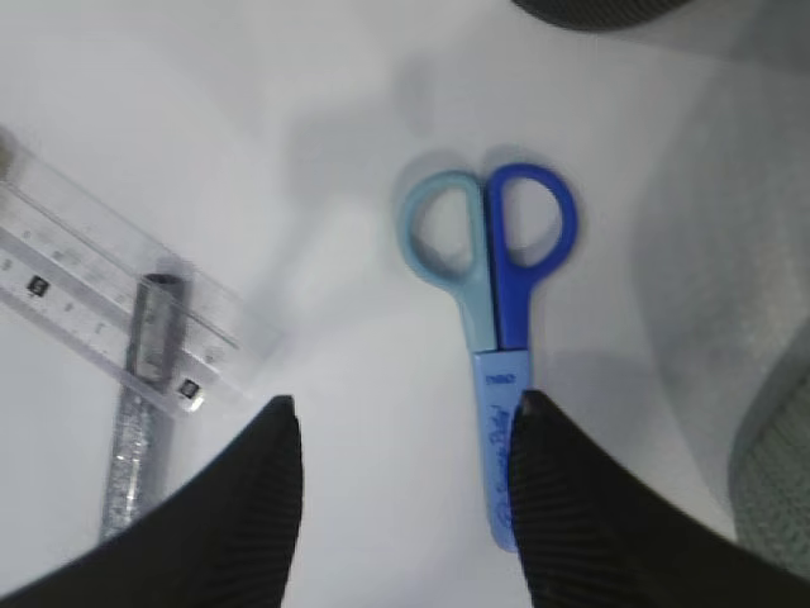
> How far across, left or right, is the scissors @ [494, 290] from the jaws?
Right 1.1 in
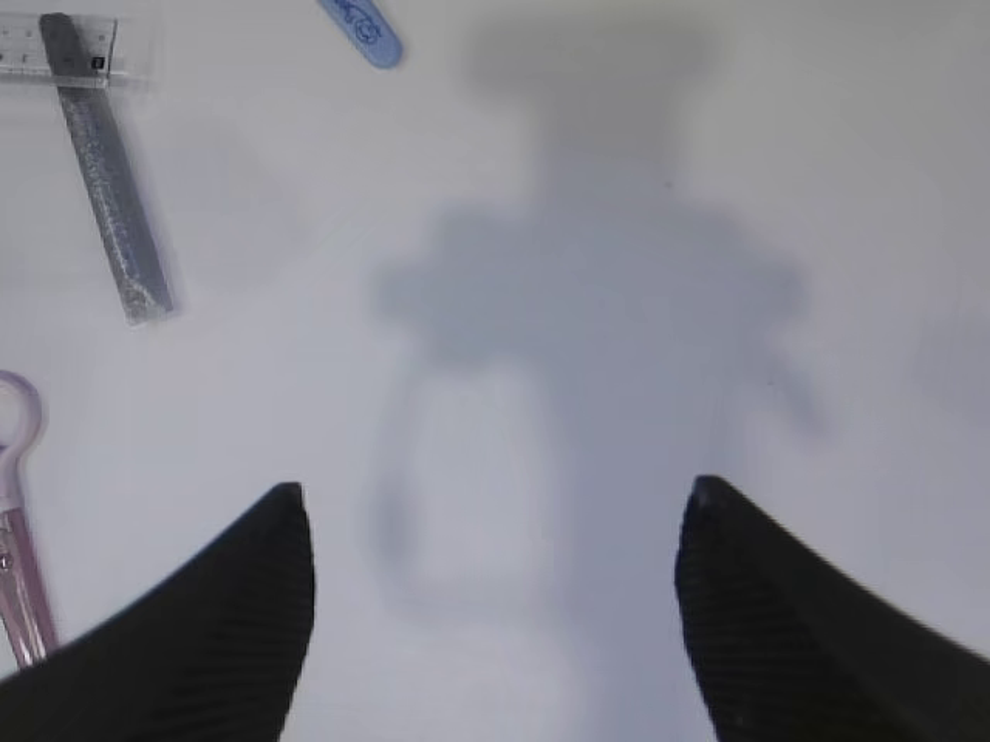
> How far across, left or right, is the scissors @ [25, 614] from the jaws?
Left 7.1 in
